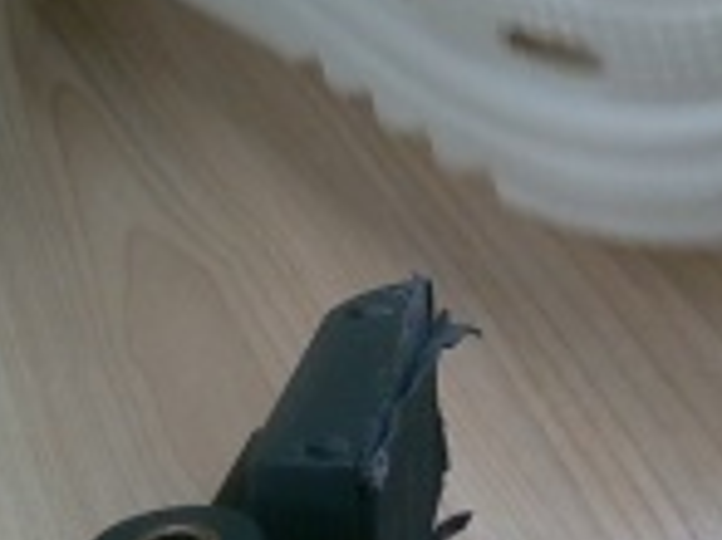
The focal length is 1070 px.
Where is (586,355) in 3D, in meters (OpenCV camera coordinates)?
(0.044, 0.017, 0.202)

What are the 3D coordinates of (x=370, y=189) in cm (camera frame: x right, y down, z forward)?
(0.3, -1.8, 24.2)

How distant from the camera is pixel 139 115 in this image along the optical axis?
277mm

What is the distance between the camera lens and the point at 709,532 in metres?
0.176

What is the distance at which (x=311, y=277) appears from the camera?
0.766ft

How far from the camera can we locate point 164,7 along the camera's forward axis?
0.299 meters

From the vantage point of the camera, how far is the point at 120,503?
0.216 metres

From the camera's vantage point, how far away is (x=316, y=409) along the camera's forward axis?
7.9cm

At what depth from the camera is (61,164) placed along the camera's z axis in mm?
275

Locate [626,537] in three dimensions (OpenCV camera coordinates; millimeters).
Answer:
(46, 47, 180)

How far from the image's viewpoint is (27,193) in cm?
27.3

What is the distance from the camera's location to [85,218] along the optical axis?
0.263 meters
